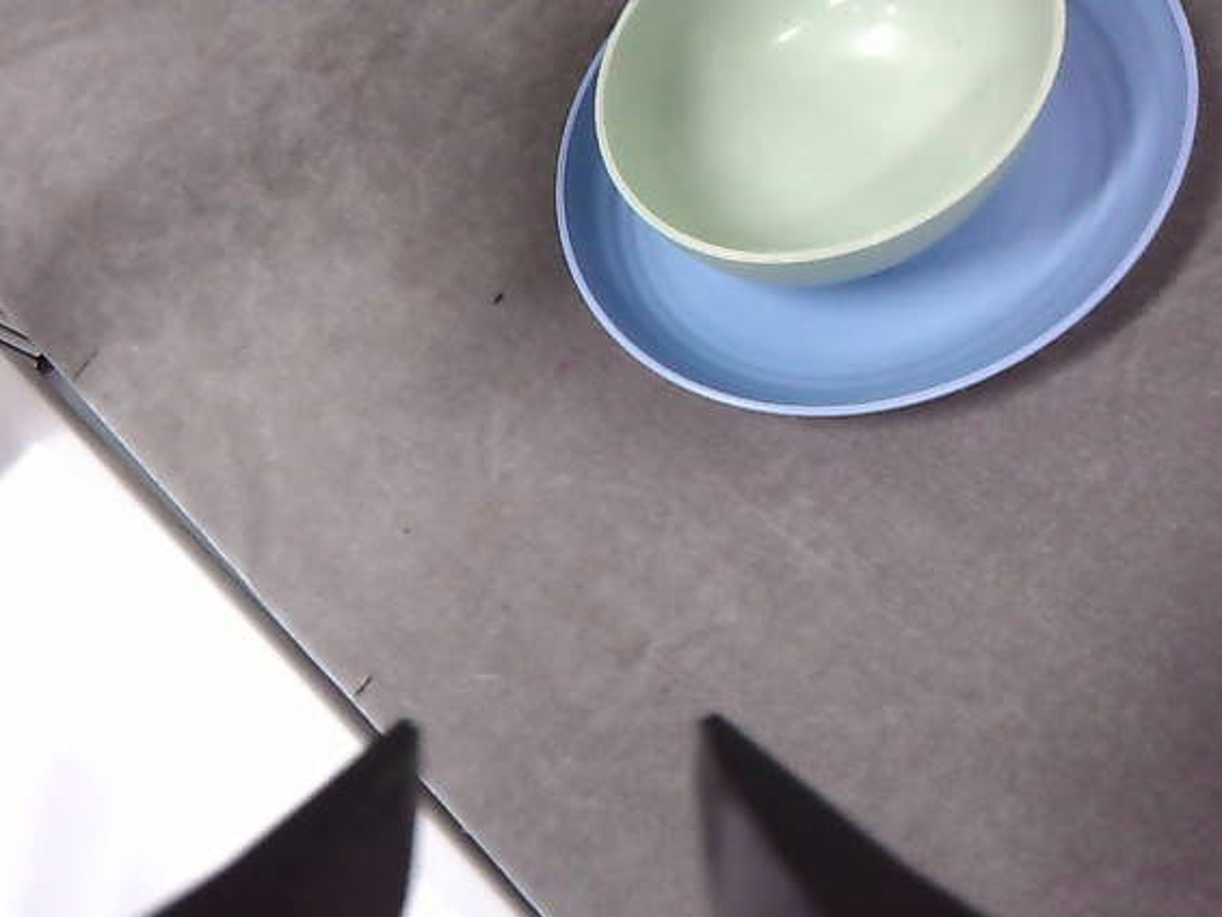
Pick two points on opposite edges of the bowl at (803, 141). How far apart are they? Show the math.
Actual size: about 12.7 cm
Edge pixels: (600, 141), (1021, 141)
Size in pixels = 1021 - 600 = 421 px
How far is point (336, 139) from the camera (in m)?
0.44
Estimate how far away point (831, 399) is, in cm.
31.1
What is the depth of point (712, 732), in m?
0.28
